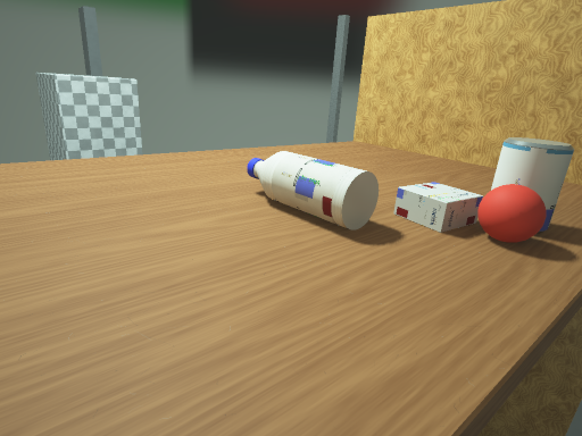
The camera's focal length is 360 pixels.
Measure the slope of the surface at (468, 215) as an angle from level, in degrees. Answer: 90
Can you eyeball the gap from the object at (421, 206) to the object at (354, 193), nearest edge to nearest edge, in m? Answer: 0.052
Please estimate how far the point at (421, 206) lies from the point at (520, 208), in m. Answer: 0.106
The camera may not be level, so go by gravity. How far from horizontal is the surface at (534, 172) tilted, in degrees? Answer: 90
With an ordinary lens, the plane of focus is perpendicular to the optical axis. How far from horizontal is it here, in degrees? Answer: 70
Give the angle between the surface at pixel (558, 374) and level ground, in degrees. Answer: 90
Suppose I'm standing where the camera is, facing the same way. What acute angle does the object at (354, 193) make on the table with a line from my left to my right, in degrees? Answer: 46
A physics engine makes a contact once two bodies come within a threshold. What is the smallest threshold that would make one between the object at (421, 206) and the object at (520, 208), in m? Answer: 0.014
